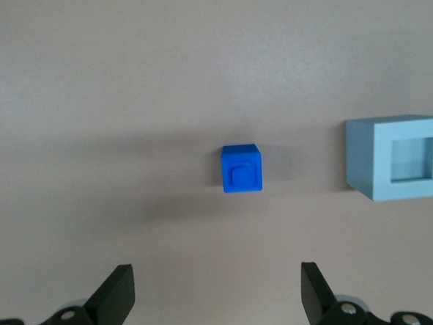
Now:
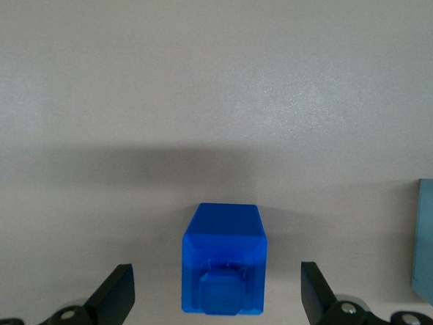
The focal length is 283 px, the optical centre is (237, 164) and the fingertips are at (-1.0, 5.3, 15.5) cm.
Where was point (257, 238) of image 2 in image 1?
[256, 152]
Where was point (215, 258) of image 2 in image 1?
[237, 164]
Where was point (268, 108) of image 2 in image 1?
[256, 88]
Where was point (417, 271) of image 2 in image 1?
[348, 173]
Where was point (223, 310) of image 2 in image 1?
[243, 188]
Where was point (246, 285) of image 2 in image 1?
[253, 176]
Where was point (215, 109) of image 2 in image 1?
[227, 92]
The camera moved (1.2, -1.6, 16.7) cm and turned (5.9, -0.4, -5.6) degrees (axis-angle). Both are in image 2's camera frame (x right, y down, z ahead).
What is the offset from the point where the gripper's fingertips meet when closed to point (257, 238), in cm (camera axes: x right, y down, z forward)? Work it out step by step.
Same point in image 1: (256, 152)
Lens distortion: small
With the camera's turn undone = (256, 152) rotated by (-5.9, 0.4, 5.6) degrees = (258, 183)
Parallax in y = 183 - 238 = -55 px
Pixels from centre = 183 - 164 = 19 px
Depth = (focal length * move down - pixels from centre * move ahead) / parallax = (283 * (-1.6) - 19 * 16.7) / (-55) = (-452.8 - 317.3) / (-55) = -770.1 / (-55) = 14.0 cm
Right of the camera = (x - centre x) * depth / focal length = (257 - 237) * 14.0 / 283 = 1.0 cm
Down from the camera = (y - centre y) * depth / focal length = (238 - 164) * 14.0 / 283 = 3.7 cm
Offset = (right, down, depth) - fingertips = (1.0, 3.7, 14.0) - (-1.0, 5.3, 15.5) = (2.0, -1.6, -1.5) cm
If I closed now, would that point be between the fingertips? maybe
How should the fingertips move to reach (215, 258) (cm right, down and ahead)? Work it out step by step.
Same point in image 1: (237, 164)
Lens distortion: small
With the camera's turn undone = (237, 164) rotated by (-5.9, 0.4, 5.6) degrees = (238, 193)
Parallax in y = 193 - 258 = -65 px
Pixels from centre = 193 - 164 = 29 px
Depth = (focal length * move down - pixels from centre * move ahead) / parallax = (283 * (-1.6) - 29 * 16.7) / (-65) = (-452.8 - 484.3) / (-65) = -937.1 / (-65) = 14.4 cm
Right of the camera = (x - centre x) * depth / focal length = (215 - 237) * 14.4 / 283 = -1.1 cm
Down from the camera = (y - centre y) * depth / focal length = (258 - 164) * 14.4 / 283 = 4.8 cm
Offset = (right, down, depth) - fingertips = (-1.1, 4.8, 14.4) - (-1.0, 5.3, 15.5) = (-0.1, -0.5, -1.1) cm
If I closed now, would that point be between the fingertips? yes
